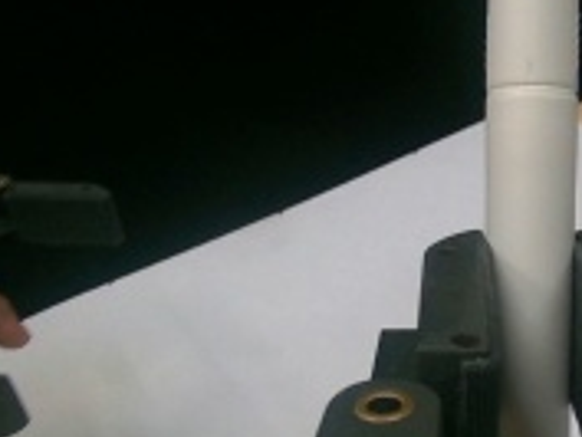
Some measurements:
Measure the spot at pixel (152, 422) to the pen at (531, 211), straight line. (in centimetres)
34.2 cm
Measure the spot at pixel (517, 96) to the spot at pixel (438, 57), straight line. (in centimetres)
120.5 cm
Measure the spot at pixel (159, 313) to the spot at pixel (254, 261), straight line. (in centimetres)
7.1 cm
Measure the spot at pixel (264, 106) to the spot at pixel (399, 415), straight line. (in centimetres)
107.9 cm
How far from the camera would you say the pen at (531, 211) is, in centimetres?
8.2 cm
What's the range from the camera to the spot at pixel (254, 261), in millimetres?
507 mm
